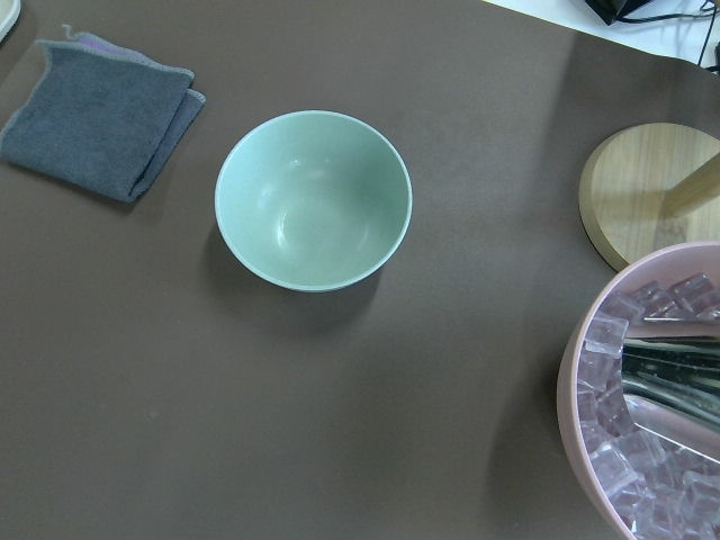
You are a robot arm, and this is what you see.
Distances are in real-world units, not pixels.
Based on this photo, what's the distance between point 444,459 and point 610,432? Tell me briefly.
Somewhere around 10.9 centimeters.
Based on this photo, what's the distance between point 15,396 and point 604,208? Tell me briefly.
Somewhere around 45.4 centimeters.
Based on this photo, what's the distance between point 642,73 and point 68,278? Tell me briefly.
Somewhere around 50.7 centimeters.
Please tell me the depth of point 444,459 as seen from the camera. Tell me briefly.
Close to 35.8 centimeters.
